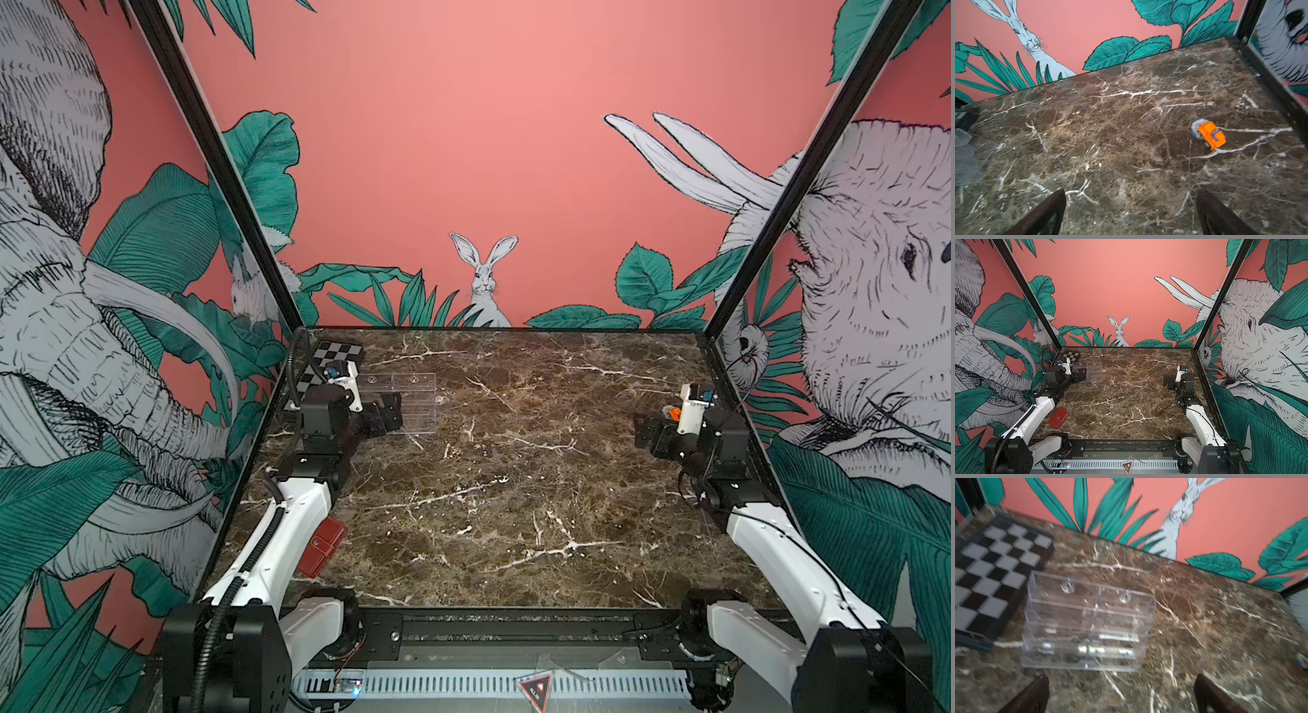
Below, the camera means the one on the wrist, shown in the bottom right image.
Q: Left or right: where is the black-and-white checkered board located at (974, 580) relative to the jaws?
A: Left.
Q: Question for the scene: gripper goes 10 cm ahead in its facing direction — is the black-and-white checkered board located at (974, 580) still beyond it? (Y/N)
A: Y.
